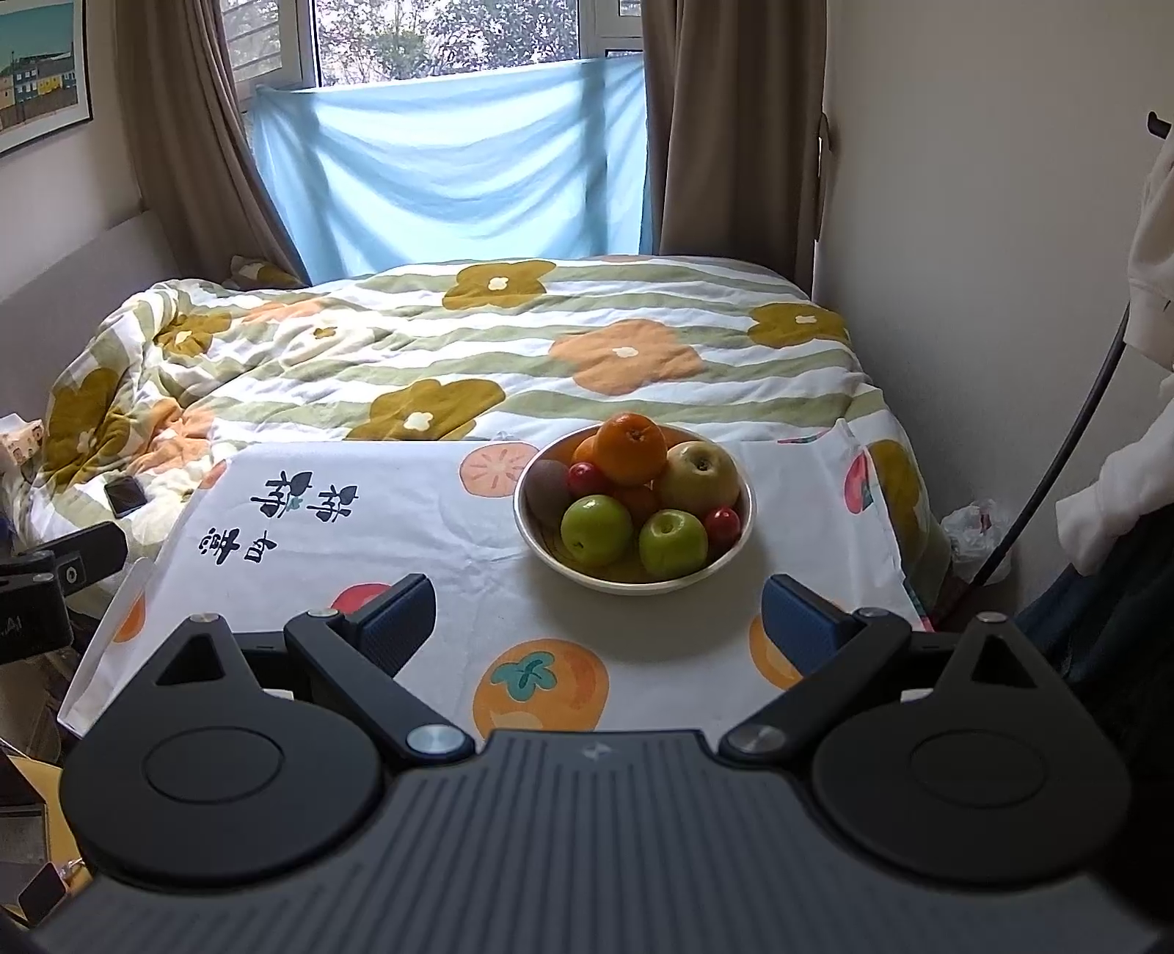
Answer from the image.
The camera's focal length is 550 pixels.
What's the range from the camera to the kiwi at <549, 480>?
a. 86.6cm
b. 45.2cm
b. 45.2cm

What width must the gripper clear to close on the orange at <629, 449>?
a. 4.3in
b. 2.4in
b. 2.4in

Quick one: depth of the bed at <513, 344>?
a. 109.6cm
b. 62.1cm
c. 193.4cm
a. 109.6cm

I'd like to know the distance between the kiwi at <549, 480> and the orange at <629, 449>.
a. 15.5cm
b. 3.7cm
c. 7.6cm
c. 7.6cm

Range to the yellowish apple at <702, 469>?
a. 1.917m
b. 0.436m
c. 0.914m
b. 0.436m

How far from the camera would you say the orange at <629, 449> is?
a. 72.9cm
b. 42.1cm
b. 42.1cm

